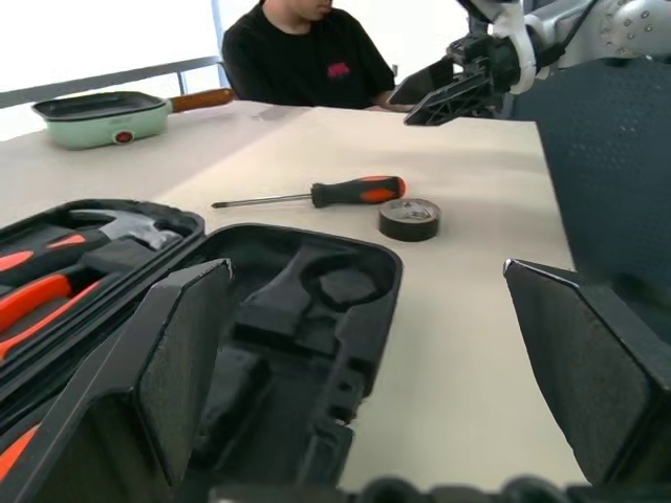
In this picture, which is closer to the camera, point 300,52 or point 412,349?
point 412,349

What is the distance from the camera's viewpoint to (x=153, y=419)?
6.2 centimetres

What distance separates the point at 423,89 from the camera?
0.403 m

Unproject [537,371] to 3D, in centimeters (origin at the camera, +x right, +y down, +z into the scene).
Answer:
(4.4, 2.5, 8.9)

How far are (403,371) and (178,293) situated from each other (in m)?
0.169

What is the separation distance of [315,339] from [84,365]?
0.536 feet

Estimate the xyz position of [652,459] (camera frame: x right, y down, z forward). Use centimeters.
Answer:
(4.7, 3.0, 6.0)

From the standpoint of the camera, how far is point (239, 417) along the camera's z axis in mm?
182

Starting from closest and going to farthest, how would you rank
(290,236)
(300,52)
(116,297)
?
(116,297) < (290,236) < (300,52)

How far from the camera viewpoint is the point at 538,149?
570mm

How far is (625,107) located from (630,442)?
0.966 meters

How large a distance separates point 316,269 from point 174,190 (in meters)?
0.252

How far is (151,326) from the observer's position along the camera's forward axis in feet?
0.220

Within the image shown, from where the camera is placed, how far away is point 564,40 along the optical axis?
1.165 feet

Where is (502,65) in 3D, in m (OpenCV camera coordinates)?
(0.146, -0.164, 0.355)

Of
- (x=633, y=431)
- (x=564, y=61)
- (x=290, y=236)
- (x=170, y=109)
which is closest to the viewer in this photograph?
(x=633, y=431)

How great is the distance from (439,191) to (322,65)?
0.722 meters

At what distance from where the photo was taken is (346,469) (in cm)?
17.4

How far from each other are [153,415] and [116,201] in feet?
1.074

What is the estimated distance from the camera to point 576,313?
0.074 meters

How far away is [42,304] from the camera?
0.238m

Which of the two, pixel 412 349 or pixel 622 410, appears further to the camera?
pixel 412 349

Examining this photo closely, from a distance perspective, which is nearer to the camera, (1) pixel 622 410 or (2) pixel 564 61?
(1) pixel 622 410
